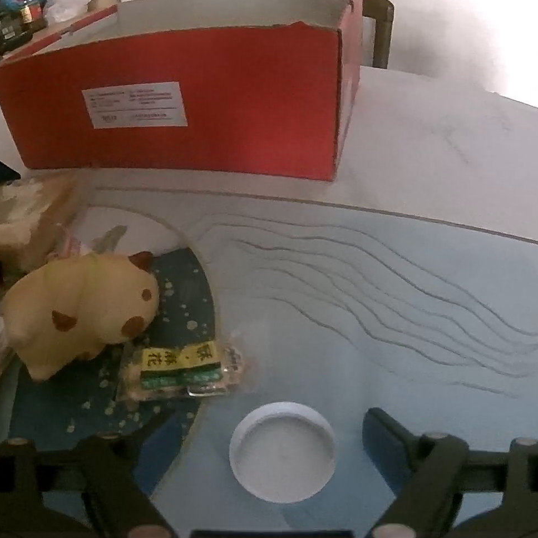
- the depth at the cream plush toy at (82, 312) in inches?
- Depth: 6.5 inches.
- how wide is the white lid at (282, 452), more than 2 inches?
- nope
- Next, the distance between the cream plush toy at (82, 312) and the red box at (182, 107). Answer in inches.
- approx 6.3 inches
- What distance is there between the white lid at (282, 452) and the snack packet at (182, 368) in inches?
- It's about 2.1 inches.
